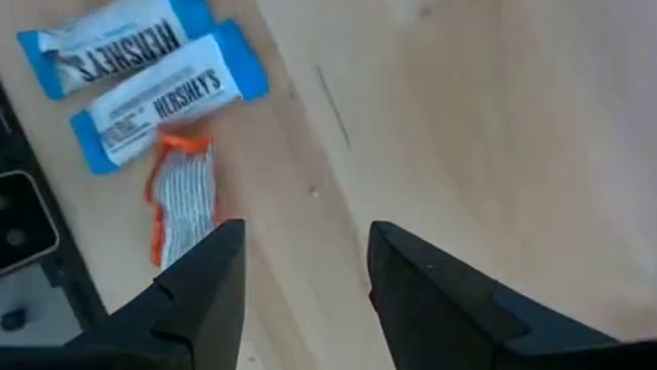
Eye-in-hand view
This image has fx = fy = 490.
How far is point [181, 280] from where the picture was taken? -> 2.9 inches
Could you check which is nearer to the camera, point [99, 318] or point [644, 274]? -> point [644, 274]
What is the depth value of point [255, 328]? -> 9.0 inches
Compute the depth of point [39, 50] in camera coordinates. -> 8.1 inches
I'm wondering how far point [181, 280] is from point [644, 274]. -> 7.2 inches
how about point [247, 165], is it farther than 3.7 inches from the camera -> yes
